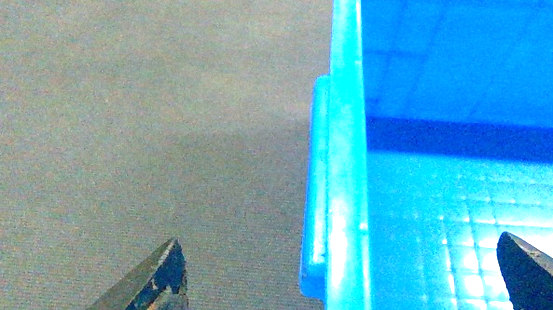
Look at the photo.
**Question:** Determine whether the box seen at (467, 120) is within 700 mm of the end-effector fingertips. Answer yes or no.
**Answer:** Yes

